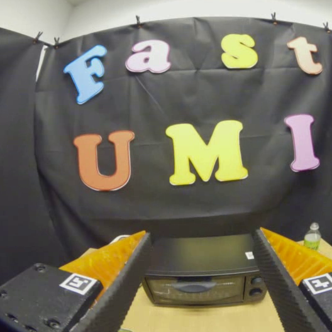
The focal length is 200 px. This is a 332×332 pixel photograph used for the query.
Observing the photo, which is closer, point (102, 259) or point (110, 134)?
point (102, 259)

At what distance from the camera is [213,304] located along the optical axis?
414 millimetres

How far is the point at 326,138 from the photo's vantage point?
786mm

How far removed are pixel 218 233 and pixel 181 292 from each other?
1.588ft

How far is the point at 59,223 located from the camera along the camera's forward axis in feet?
3.144

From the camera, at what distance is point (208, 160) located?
0.887m

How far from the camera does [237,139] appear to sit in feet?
2.860

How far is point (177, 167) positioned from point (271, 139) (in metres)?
0.462

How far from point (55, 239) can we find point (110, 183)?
53.4 centimetres

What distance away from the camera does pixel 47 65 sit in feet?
3.127

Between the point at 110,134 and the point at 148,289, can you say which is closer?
the point at 148,289

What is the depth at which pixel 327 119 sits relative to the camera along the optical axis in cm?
77.2

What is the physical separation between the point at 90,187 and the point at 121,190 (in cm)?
16.3

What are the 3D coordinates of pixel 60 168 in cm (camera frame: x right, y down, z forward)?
(-55.1, 2.2, 94.0)

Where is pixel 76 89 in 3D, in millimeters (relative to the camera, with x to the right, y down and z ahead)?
(-517, -461, 964)

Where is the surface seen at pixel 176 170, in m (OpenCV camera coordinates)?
(0.048, 0.021, 0.903)

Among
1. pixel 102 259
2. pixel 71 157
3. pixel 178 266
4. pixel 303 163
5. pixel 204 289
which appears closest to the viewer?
pixel 102 259

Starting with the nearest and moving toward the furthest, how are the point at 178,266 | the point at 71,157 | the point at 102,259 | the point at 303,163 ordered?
the point at 102,259 < the point at 178,266 < the point at 303,163 < the point at 71,157

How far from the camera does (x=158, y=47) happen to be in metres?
0.899

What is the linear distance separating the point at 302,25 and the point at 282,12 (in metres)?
0.184

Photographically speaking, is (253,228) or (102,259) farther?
(253,228)

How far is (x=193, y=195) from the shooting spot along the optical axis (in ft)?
2.909

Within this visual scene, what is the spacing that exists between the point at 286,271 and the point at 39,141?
3.830 feet
